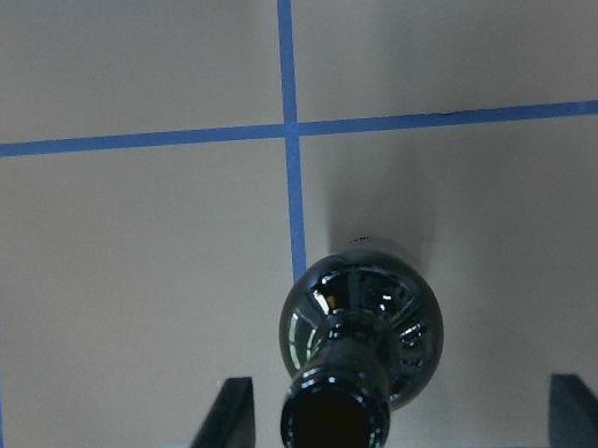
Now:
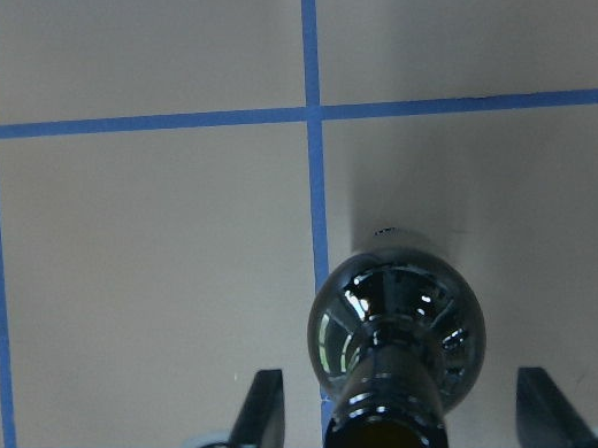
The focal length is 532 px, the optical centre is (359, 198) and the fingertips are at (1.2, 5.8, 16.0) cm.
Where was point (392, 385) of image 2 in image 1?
[343, 362]
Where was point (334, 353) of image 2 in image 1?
[302, 350]
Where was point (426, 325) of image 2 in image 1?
[385, 320]
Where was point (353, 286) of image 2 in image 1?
[321, 285]
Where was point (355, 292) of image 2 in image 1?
[322, 290]
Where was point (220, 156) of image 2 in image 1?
[202, 172]
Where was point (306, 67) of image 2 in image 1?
[284, 86]
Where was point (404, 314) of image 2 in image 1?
[365, 308]
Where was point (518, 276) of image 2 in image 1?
[486, 280]
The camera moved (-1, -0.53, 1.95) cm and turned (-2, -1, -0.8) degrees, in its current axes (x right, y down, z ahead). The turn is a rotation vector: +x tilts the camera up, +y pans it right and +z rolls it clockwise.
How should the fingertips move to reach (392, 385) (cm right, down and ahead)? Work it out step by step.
Match in image 1: (343, 362)
Lens distortion: small
Corrected for the turn = (343, 362) rotated by (2, 1, 0.8) degrees = (350, 342)
Disparity in y = 342 - 385 = -43 px
Pixels from centre = 342 - 198 = 144 px
Depth = (focal length × move down - pixels from centre × move ahead) / disparity = (532 × (-0.53) - 144 × 1.95) / (-43) = (-281.96 - 280.8) / (-43) = -562.76 / (-43) = 13.1 cm
Right of the camera = (x - centre x) × depth / focal length = (392 - 359) × 13.1 / 532 = 0.8 cm
Down from the camera = (y - centre y) × depth / focal length = (385 - 198) × 13.1 / 532 = 4.6 cm
From the fingertips = (right, down, depth) - fingertips = (0.8, 4.6, 13.1) - (1.2, 5.8, 16.0) = (-0.4, -1.2, -2.9) cm
Would closing now pinch that exact spot? maybe
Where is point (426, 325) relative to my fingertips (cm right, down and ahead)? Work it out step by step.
Match in image 1: (385, 320)
Lens distortion: small
Corrected for the turn = (385, 320) rotated by (2, 1, 0.8) degrees = (393, 301)
Disparity in x = 393 - 426 = -33 px
Pixels from centre = 393 - 359 = 34 px
Depth = (focal length × move right - pixels from centre × move ahead) / disparity = (532 × (-1) - 34 × 1.95) / (-33) = (-532 - 66.3) / (-33) = -598.3 / (-33) = 18.1 cm
Right of the camera = (x - centre x) × depth / focal length = (426 - 359) × 18.1 / 532 = 2.3 cm
Down from the camera = (y - centre y) × depth / focal length = (325 - 198) × 18.1 / 532 = 4.3 cm
From the fingertips = (right, down, depth) - fingertips = (2.3, 4.3, 18.1) - (1.2, 5.8, 16.0) = (1.1, -1.5, 2.1) cm
Would closing now pinch that exact spot? no
